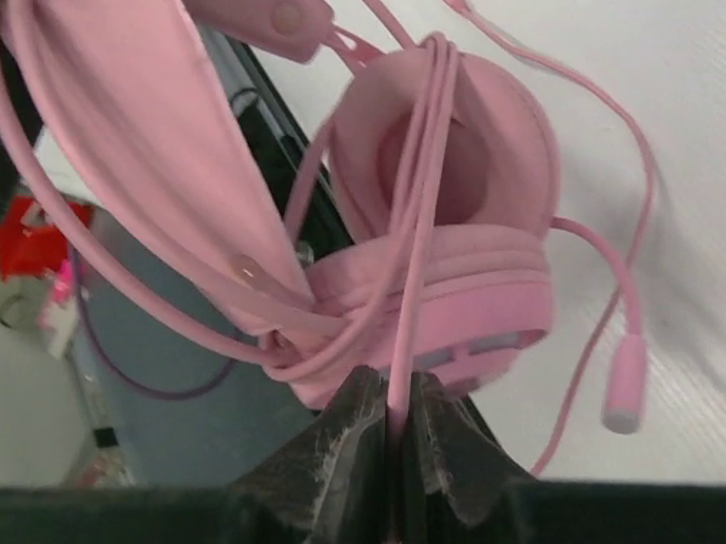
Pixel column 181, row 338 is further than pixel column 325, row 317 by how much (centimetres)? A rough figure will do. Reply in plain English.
The gap is 57 centimeters.
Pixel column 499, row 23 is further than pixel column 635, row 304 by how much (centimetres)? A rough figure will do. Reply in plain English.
The gap is 10 centimeters.
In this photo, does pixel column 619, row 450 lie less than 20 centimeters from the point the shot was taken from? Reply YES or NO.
NO
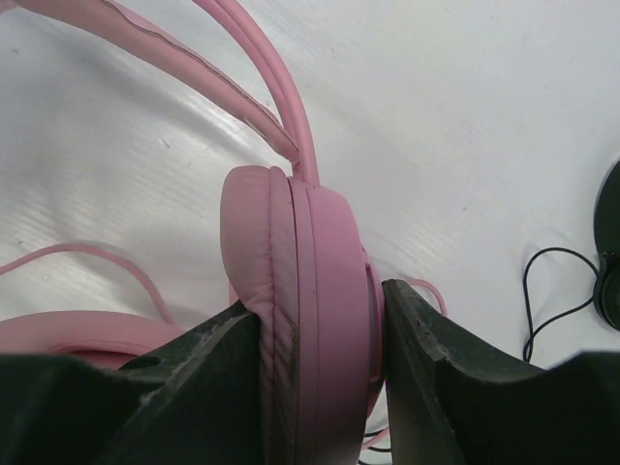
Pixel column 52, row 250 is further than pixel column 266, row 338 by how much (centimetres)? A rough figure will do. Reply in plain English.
The gap is 16 centimeters.
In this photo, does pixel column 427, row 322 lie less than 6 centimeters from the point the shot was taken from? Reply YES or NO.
NO
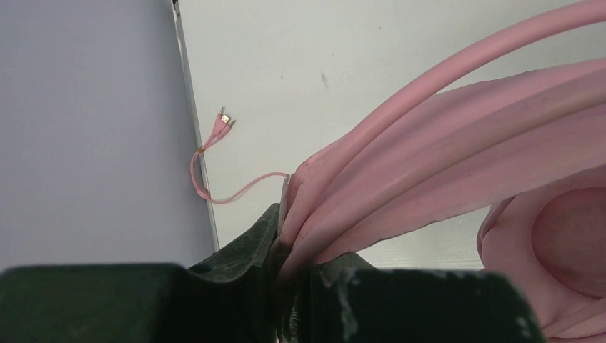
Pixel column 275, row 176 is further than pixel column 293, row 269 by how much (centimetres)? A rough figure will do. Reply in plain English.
The gap is 42 centimeters.
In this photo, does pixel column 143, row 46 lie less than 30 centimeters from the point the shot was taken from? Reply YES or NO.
NO
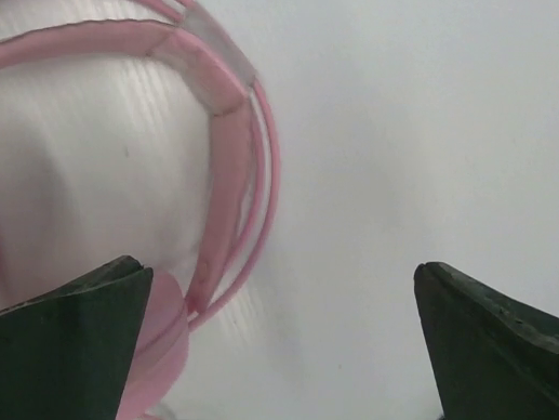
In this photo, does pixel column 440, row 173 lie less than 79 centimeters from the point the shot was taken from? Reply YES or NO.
YES
